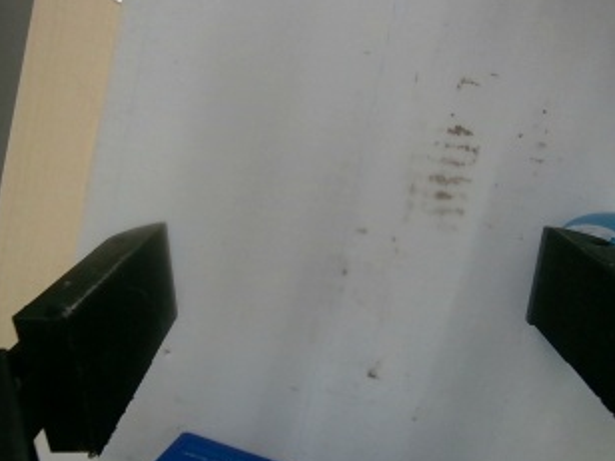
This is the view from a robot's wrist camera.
the spot at pixel (x=266, y=146) camera depth: 31.5 cm
lens-to-spot at pixel (x=280, y=326) distance: 31.7 cm
straight-line distance the spot at pixel (x=474, y=278) to the spot at pixel (x=416, y=74): 14.6 cm
the spot at pixel (x=434, y=282) depth estimate: 30.0 cm
farther target (the spot at pixel (x=86, y=12), the spot at pixel (x=474, y=216)): The spot at pixel (x=86, y=12)
distance from camera to the spot at pixel (x=474, y=278): 29.7 cm
